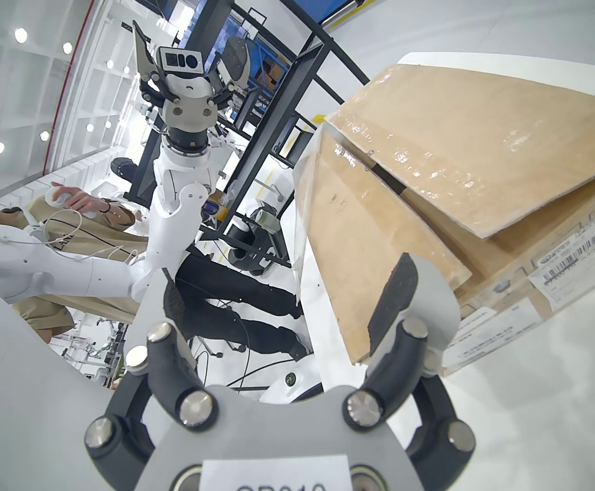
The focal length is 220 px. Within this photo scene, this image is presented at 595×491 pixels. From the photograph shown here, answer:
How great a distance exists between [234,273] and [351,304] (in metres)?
0.886

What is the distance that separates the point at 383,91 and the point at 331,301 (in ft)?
0.899

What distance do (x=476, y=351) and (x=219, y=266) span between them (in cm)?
92.4

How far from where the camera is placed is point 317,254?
0.282m

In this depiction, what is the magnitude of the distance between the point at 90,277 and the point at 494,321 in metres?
0.646

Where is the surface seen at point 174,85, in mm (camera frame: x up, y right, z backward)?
(195, -132, -256)

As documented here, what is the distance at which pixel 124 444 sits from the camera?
2.41 inches

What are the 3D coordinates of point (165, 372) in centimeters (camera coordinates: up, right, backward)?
(-3.7, -3.5, -6.7)

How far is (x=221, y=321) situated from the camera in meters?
0.969

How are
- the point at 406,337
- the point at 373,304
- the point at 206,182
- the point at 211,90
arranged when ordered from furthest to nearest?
the point at 206,182 → the point at 211,90 → the point at 373,304 → the point at 406,337

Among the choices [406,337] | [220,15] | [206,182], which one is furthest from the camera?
[220,15]

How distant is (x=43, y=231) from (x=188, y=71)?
829 mm

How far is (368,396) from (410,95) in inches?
11.60

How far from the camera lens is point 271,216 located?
118.3 centimetres

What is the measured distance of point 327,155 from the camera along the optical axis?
32.3 centimetres

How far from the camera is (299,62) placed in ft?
3.068

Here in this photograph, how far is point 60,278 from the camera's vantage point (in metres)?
0.423

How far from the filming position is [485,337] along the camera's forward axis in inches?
7.87

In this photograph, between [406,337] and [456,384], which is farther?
[456,384]

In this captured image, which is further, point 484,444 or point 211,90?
point 211,90

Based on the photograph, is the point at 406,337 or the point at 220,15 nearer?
the point at 406,337

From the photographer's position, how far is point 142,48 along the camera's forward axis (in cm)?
22.4

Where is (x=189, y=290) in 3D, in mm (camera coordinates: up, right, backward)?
(-168, -383, -903)
